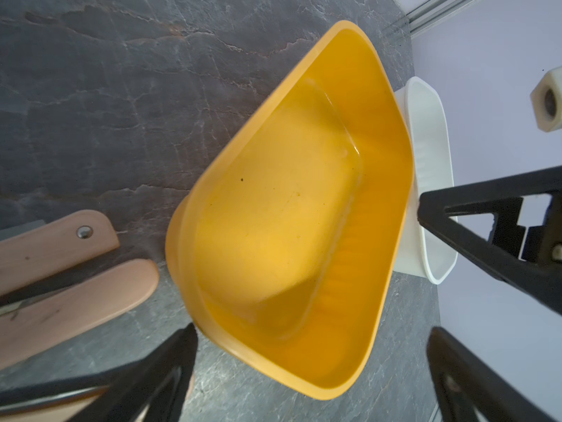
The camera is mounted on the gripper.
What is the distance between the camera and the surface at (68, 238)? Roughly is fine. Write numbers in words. Twelve centimetres
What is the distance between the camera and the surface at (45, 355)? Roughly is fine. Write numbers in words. Twelve centimetres
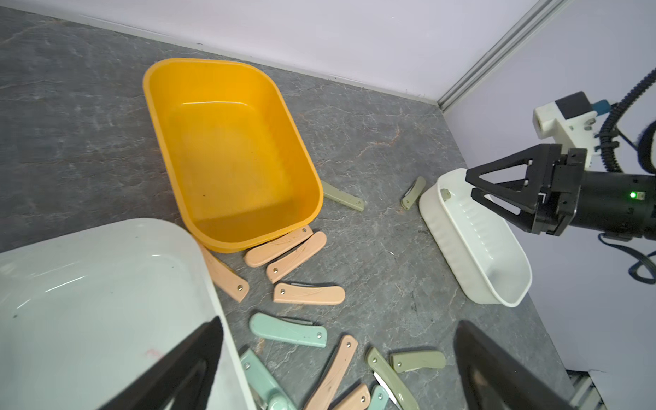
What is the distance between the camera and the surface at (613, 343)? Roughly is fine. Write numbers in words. Fifty centimetres
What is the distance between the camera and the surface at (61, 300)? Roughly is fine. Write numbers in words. Twenty-two centimetres
